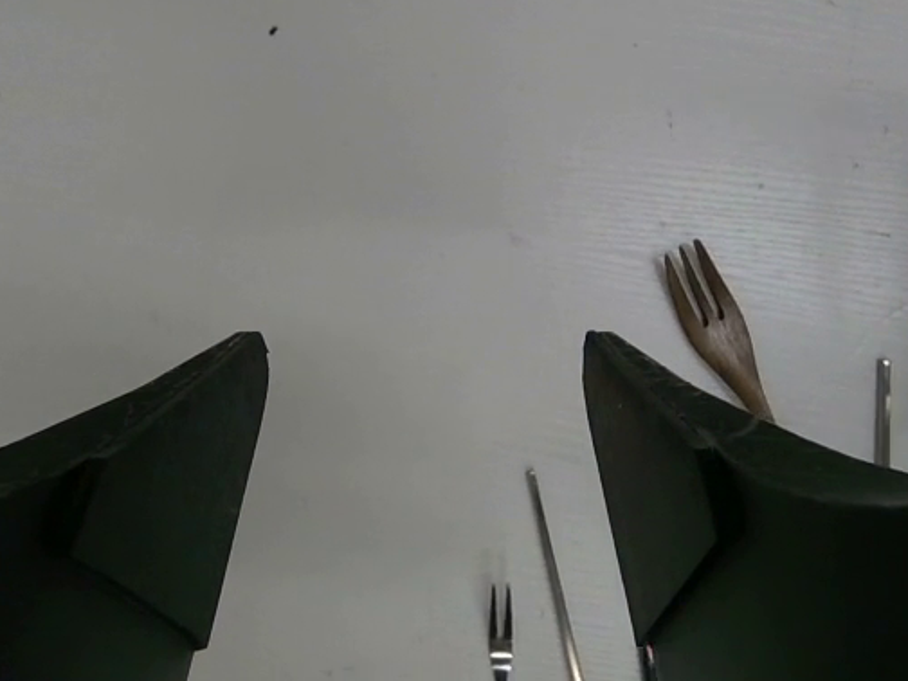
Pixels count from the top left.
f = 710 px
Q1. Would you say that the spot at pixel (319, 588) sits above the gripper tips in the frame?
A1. No

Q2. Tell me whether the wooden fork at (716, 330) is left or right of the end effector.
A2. Right

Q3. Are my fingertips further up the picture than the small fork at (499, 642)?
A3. Yes

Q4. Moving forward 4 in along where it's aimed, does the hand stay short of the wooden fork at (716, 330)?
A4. No

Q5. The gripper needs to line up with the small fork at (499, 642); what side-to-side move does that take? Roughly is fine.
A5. Right by 1 in

